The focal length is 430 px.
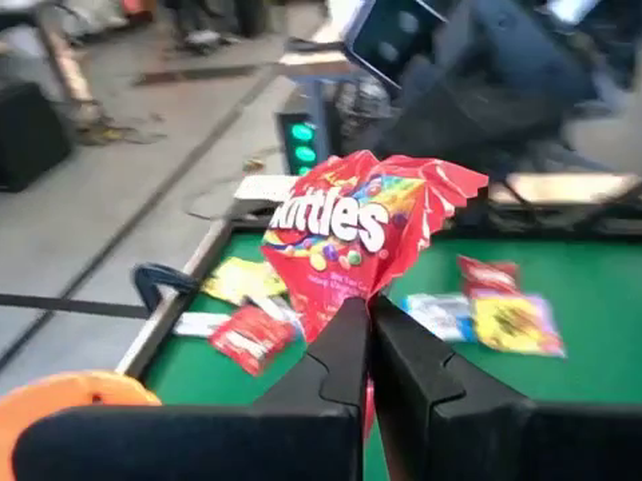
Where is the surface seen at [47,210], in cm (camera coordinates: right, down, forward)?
(-181.4, -19.9, 289.5)

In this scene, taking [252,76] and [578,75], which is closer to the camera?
[578,75]

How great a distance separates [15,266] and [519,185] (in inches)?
104.44

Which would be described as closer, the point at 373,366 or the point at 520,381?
the point at 373,366

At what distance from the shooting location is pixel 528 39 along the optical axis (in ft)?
0.504

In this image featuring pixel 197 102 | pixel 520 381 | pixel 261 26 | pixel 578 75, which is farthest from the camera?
pixel 261 26

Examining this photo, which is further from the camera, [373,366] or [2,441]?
[2,441]

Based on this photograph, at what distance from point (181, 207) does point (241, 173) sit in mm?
475

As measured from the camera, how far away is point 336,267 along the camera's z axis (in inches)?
4.46

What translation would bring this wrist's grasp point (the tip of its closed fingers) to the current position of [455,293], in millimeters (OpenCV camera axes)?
(154, 45, 423)

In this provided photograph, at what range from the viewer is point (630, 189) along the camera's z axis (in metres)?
0.532

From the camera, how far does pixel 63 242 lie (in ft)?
8.321

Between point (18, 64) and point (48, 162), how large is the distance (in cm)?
102.6

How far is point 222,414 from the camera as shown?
0.114ft

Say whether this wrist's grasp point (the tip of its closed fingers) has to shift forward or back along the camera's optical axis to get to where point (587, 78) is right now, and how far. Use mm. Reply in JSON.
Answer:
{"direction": "forward", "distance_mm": 44}

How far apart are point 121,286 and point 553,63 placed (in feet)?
7.341

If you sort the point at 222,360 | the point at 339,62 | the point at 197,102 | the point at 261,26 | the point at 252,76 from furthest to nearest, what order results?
the point at 261,26, the point at 252,76, the point at 197,102, the point at 339,62, the point at 222,360

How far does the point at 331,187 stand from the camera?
0.404 feet

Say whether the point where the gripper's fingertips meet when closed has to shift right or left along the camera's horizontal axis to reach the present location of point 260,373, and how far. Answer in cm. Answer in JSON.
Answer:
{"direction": "left", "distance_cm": 7.9}

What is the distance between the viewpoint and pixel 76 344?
1819mm

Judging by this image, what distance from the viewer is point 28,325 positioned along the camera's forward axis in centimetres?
198.1

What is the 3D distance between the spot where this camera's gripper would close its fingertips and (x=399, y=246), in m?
0.020

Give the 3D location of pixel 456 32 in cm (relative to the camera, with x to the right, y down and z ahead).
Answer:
(5.3, -8.2, 16.9)

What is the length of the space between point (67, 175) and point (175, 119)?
1059mm

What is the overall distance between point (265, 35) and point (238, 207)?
5.178 metres

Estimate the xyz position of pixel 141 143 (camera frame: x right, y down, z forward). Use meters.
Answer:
(-1.478, -0.797, 3.591)

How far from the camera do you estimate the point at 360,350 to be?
0.244ft
